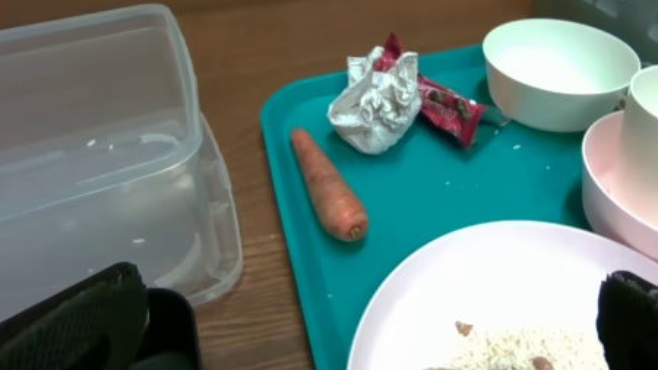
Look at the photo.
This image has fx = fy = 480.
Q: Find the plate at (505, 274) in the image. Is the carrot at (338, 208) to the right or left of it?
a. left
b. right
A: a. left
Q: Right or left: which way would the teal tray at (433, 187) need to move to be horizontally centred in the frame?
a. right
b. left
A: b. left
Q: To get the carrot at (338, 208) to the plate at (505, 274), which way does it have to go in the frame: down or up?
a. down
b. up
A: a. down
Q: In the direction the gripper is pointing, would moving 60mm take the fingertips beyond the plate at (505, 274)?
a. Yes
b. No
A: b. No
